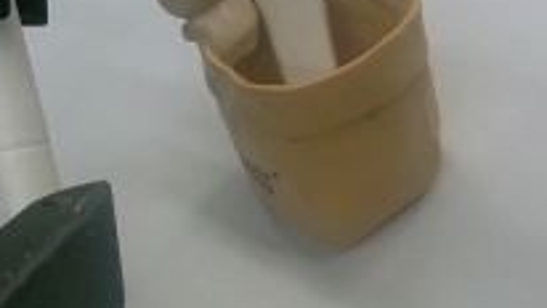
* **camera depth of the pouch at (330, 123):** 6.6 inches
* **point (455, 112) depth:** 9.5 inches
* **camera-to-held marker at (11, 110) distance:** 5.1 inches
* **point (139, 245) depth value:** 9.5 inches
* **camera proximity point (27, 9) vs point (248, 142):** point (27, 9)
* **depth at point (436, 41):** 11.0 inches
